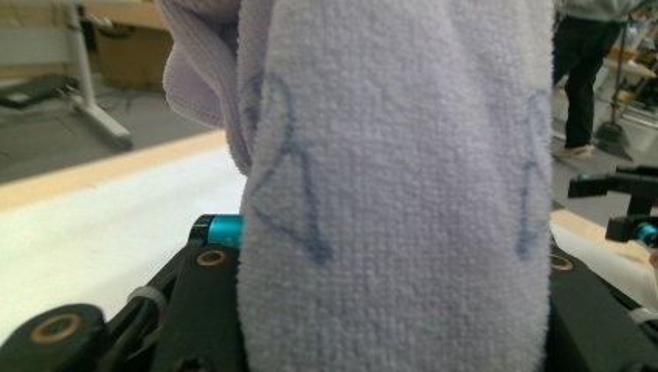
Of the spot at (x=6, y=141) and the towel near (x=396, y=192), which lies nearer to the camera?
Answer:
The towel near (x=396, y=192)
What distance is the spot at (x=584, y=313) from the camera at? Answer in mm.
Answer:
About 62 mm
Can you tell how far the spot at (x=576, y=312) is from the camera? Answer in mm.
Answer:
About 63 mm
I need to know: is the spot at (x=38, y=130) over 1000 mm from the camera?
Answer:
Yes
depth from camera for the spot at (x=76, y=236)
Answer in mm.
Answer:
About 283 mm
Depth reading at the spot at (x=87, y=72)? Answer in mm.
Answer:
About 1596 mm
depth from camera for the spot at (x=146, y=65)
Answer in mm.
Answer:
About 2021 mm
